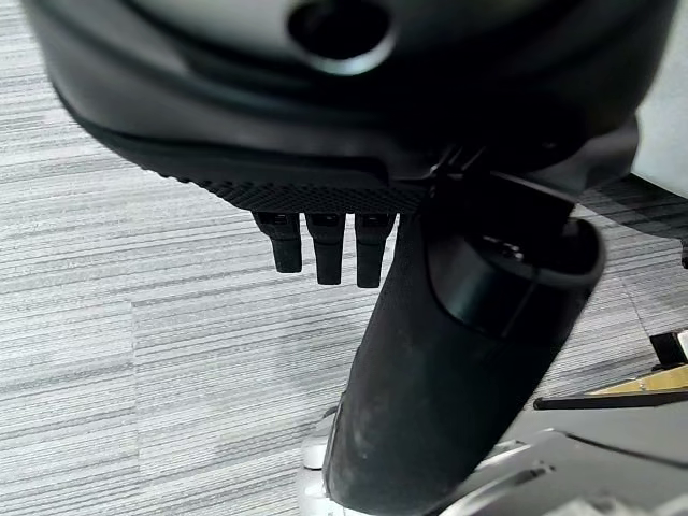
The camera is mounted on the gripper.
Tell me how far into the scene the surface at (672, 495) sits, measured from the camera. Use centimeters. Tell me briefly.
Roughly 9.0 centimetres.
is the surface at (491, 428) more distant from the lens than the surface at (116, 321)
Answer yes or no.
no
I want to know how far the surface at (511, 174) is from the camera. Use centimeters. Tell me briefly.
6.3 centimetres.
